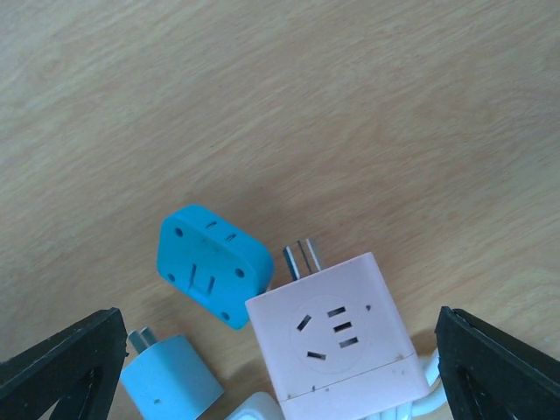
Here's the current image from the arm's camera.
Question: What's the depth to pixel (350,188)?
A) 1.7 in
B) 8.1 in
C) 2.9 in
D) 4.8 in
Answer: B

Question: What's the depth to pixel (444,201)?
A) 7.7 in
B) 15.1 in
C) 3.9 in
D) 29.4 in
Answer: A

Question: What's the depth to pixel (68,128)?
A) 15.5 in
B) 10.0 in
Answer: B

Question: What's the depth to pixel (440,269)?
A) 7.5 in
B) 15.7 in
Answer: A

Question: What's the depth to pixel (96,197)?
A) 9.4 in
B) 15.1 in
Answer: A

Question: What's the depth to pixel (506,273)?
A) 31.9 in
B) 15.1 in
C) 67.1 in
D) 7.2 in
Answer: D

